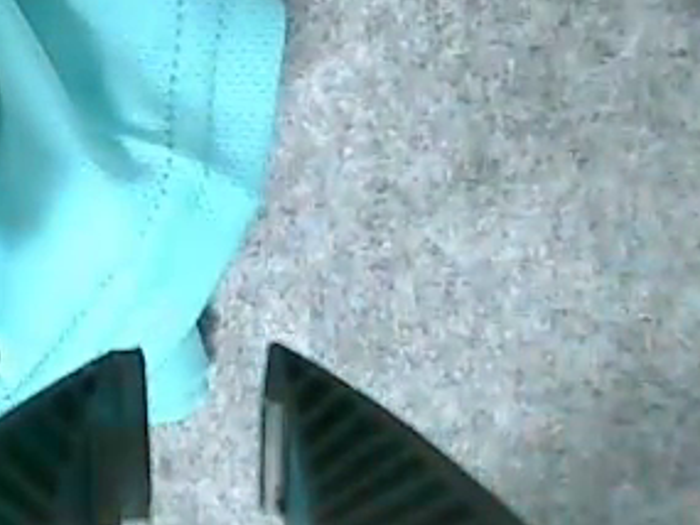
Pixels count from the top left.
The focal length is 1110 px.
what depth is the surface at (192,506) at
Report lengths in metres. About 0.232 m.
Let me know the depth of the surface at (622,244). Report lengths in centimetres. About 22.1 cm.
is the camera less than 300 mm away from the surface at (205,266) Yes.
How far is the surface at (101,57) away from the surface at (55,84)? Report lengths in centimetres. About 1.0 cm.
